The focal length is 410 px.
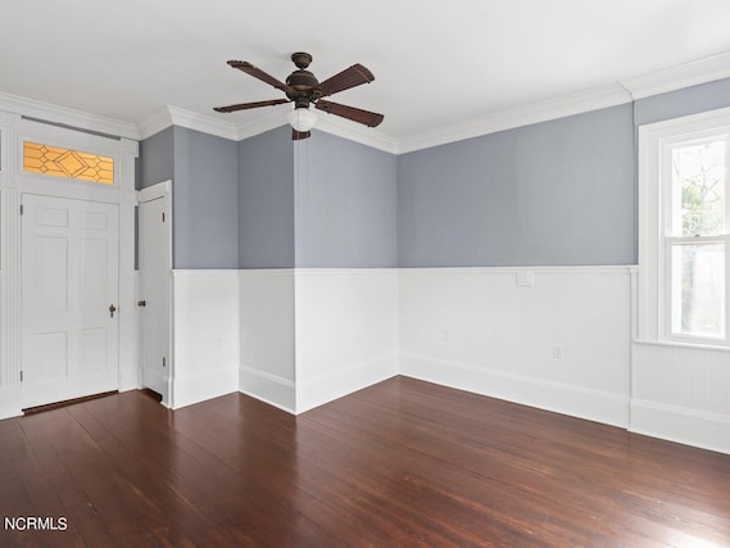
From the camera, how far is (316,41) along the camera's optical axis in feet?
8.63

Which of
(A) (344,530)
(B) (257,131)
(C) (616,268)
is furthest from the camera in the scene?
(B) (257,131)

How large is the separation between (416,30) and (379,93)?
0.95 m

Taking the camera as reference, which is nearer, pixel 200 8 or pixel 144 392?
pixel 200 8

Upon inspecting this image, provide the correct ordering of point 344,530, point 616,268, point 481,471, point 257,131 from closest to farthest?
point 344,530, point 481,471, point 616,268, point 257,131

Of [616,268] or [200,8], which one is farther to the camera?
[616,268]

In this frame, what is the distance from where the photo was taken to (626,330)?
133 inches

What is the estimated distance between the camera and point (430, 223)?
15.3 ft

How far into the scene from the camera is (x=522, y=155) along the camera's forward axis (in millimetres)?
3945

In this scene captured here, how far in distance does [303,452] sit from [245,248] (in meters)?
2.20

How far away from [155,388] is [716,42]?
17.6 ft

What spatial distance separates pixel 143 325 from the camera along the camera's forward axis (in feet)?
14.3

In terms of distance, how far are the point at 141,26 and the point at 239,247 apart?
7.39 ft

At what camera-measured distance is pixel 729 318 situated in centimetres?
292

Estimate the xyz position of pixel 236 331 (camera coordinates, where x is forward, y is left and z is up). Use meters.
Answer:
(4.36, 1.36, -0.61)

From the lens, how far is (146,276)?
4286 millimetres

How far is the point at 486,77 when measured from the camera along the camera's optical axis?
3.24 m

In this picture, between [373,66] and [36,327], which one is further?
[36,327]

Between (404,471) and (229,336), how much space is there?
2.42 meters

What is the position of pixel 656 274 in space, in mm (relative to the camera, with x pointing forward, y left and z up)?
(3206, -2266, 0)

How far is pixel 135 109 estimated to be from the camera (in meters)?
3.82

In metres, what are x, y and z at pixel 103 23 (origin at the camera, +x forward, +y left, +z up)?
(2.44, 1.55, 1.48)

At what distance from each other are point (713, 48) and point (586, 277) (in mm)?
1790
